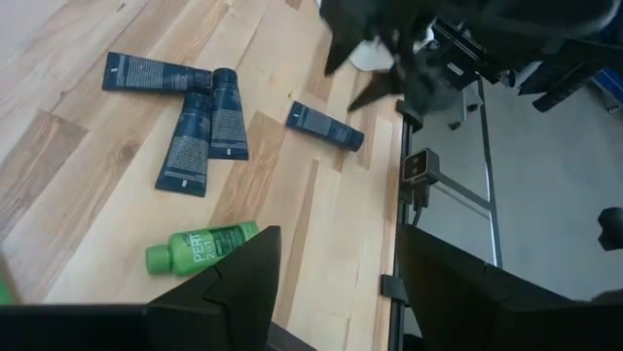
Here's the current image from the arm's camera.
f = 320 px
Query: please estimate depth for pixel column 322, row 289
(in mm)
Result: About 348 millimetres
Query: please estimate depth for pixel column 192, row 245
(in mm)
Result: About 273 millimetres
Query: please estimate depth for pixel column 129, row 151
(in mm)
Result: About 301 millimetres
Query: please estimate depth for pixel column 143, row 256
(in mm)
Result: About 274 millimetres
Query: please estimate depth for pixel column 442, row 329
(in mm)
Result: About 77 millimetres
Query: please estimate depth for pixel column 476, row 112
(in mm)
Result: About 2807 millimetres
